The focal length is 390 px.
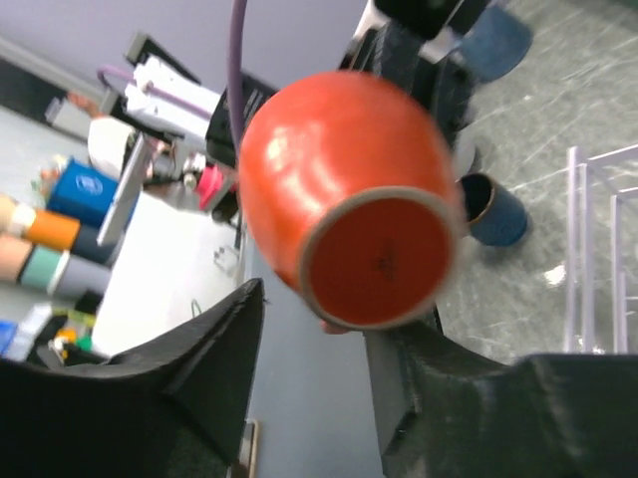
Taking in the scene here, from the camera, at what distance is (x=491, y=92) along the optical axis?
56.2cm

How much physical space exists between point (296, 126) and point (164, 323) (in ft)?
8.270

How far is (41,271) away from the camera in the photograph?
212.2 cm

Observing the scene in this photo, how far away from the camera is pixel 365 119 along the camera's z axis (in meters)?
0.092

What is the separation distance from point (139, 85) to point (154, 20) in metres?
0.337

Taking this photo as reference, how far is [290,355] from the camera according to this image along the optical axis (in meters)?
0.721

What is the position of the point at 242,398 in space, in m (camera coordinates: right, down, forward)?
(-0.023, 0.043, 0.105)

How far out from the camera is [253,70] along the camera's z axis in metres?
0.711

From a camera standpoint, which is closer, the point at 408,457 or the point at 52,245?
the point at 408,457

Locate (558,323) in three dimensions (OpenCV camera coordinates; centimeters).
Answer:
(22.2, 8.3, 37.2)

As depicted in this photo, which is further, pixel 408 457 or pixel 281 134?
pixel 281 134

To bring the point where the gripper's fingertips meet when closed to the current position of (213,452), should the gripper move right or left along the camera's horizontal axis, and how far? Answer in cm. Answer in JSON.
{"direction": "left", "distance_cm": 1.8}

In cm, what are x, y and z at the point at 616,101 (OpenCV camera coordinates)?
(30.7, -14.4, 40.9)

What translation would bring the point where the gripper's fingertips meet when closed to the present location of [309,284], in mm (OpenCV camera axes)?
(2, -8, -63)

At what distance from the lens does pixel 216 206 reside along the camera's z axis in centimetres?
162.7

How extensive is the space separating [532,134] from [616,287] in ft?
0.756

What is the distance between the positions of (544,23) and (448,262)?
59.7 centimetres

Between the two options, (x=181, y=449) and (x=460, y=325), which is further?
(x=460, y=325)

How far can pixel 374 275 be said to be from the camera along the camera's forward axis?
90 millimetres

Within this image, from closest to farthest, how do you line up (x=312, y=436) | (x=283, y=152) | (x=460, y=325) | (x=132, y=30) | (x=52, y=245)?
(x=283, y=152) < (x=460, y=325) < (x=312, y=436) < (x=132, y=30) < (x=52, y=245)

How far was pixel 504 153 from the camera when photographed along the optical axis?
0.503 metres

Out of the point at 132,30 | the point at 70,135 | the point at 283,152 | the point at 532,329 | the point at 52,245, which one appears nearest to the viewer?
the point at 283,152

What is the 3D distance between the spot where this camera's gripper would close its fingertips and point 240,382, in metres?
0.054

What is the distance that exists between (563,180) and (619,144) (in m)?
0.059

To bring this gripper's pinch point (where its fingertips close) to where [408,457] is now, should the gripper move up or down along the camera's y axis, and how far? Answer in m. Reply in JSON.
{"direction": "down", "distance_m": 0.021}

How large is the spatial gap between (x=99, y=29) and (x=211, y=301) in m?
2.123

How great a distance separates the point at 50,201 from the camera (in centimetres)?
232.3
